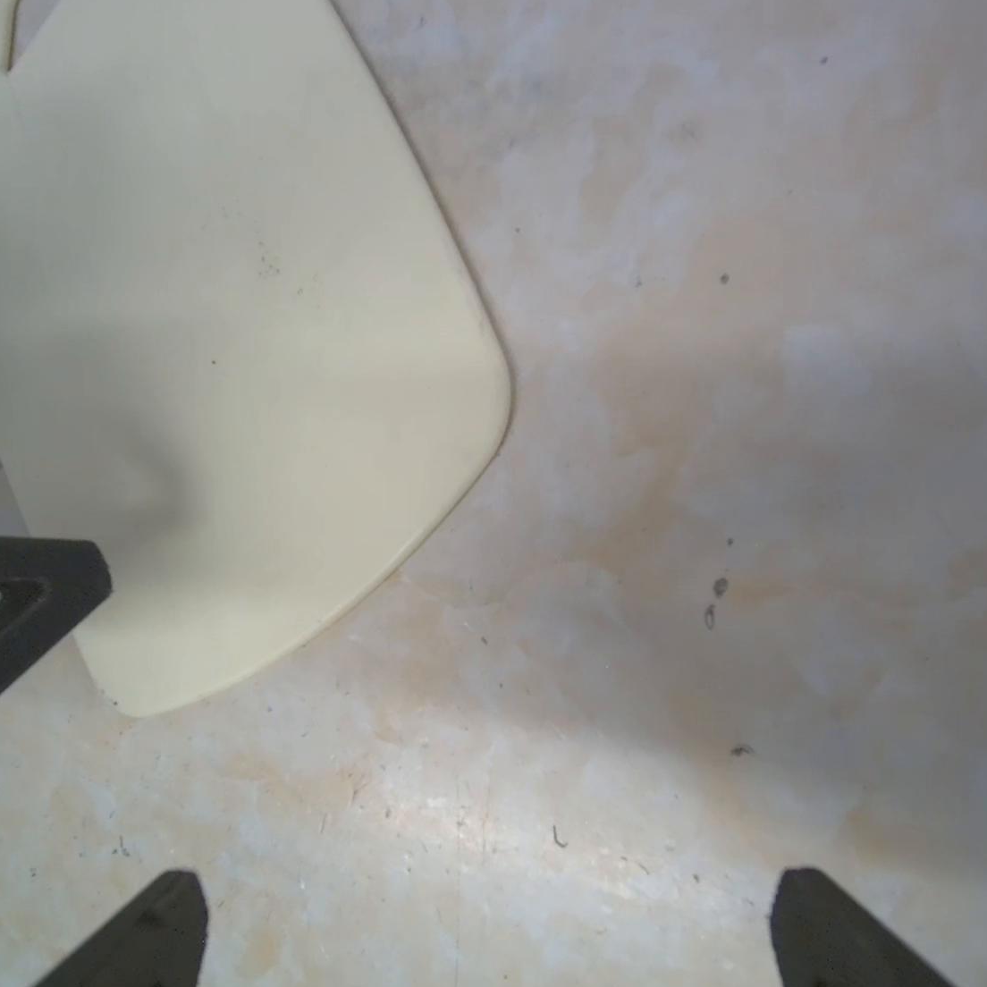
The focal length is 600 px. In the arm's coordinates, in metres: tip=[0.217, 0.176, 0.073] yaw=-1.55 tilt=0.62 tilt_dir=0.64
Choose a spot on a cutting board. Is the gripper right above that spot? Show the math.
Cutting board: pixel (231, 349)
Going straight down, the gripper lands at: (584, 742)
Error right in the image ≈ -0.110 m
Error up in the image ≈ 0.102 m
Image right, in the arm's axes = (cos(yaw), sin(yaw)) = (cos(-1.55), sin(-1.55)) = (0.021, -1.000)
Image up, in the arm's axes = (-sin(yaw), cos(yaw)) = (1.000, 0.021)
Move = error right × image right + error up × image up = -0.110 × (0.021, -1.000) + 0.102 × (1.000, 0.021) = (0.100, 0.112) m
Goal = tip + move = (0.217, 0.176) + (0.100, 0.112) = (0.317, 0.288) m
Length of the move = √(0.100² + 0.112²) = 0.150 m
Lined up (within 0.02 m)? 0.150 ≥ 0.02, so no
